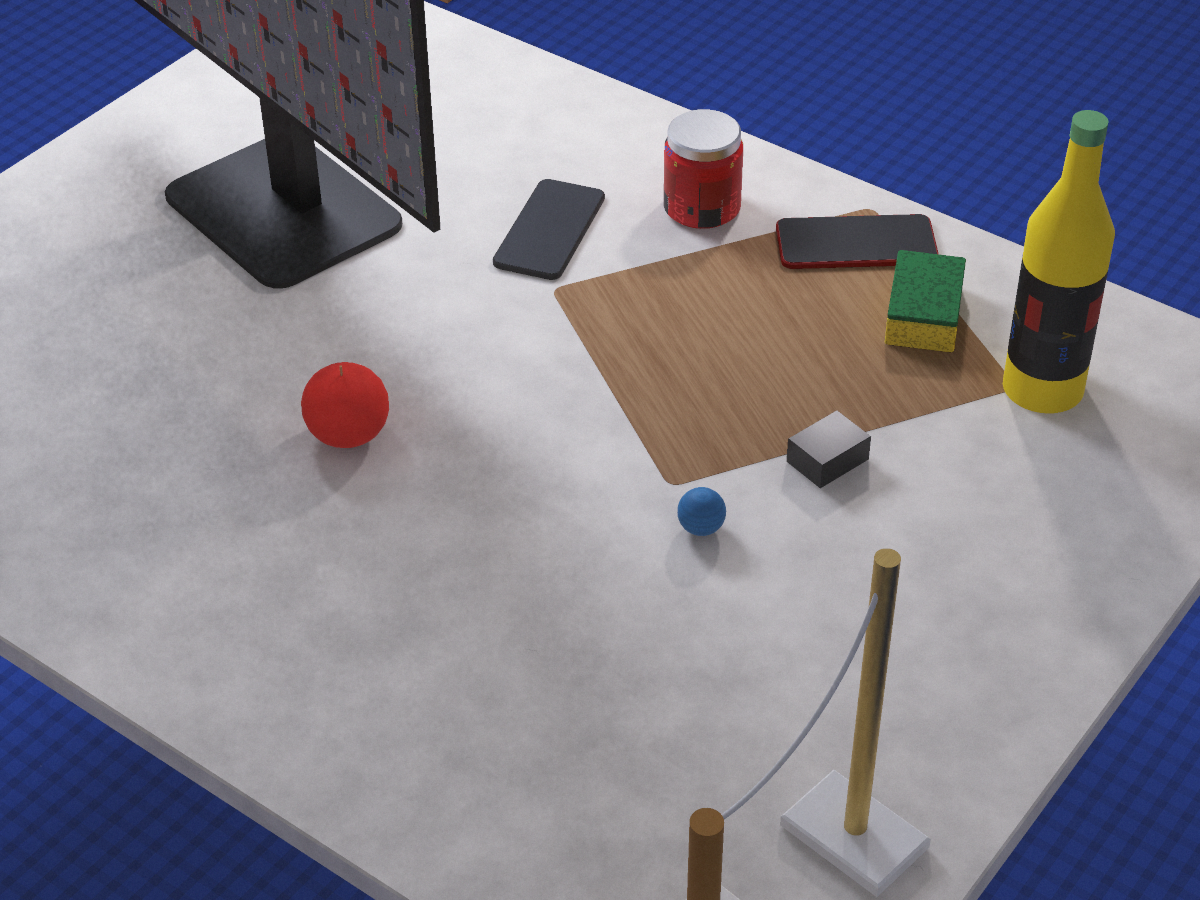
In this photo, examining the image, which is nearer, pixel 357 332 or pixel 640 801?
pixel 640 801

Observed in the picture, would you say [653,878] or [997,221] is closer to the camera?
[653,878]

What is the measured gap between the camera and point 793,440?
1.955 meters

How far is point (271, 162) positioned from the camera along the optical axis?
2.237m

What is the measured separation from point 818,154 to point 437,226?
1591 millimetres

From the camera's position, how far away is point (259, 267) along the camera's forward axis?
7.128ft

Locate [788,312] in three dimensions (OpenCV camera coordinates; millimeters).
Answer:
(184, -134, 2130)

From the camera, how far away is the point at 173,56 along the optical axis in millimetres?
3710

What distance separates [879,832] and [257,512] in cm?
63.2

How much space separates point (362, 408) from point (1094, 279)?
2.158 feet

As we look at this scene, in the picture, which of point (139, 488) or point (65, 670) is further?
point (139, 488)

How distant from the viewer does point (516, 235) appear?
2210 mm

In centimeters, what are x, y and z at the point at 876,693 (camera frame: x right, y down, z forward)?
(19.6, 17.2, 154.4)

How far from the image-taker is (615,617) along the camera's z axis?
184.2cm

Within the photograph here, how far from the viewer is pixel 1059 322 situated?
1946 mm

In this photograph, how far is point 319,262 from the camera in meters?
2.178

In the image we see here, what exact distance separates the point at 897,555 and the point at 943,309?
65.5 cm
